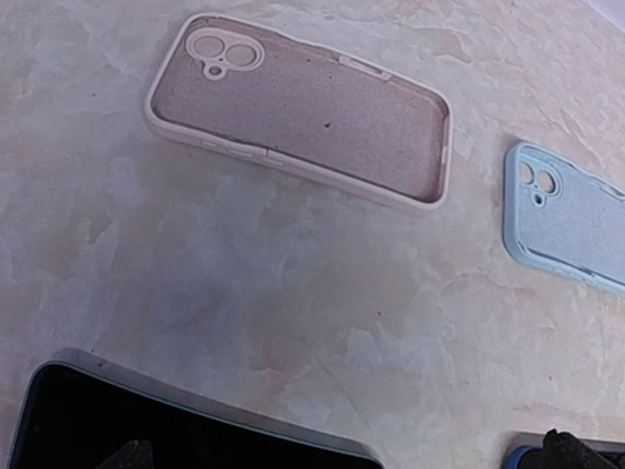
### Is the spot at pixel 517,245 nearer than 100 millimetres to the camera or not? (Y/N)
N

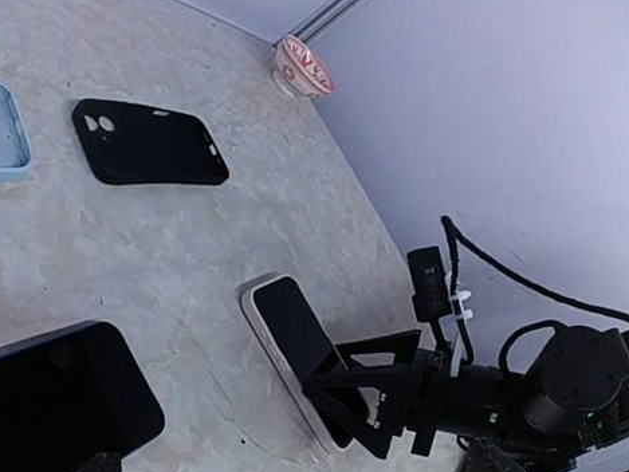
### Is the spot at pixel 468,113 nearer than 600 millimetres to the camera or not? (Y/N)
N

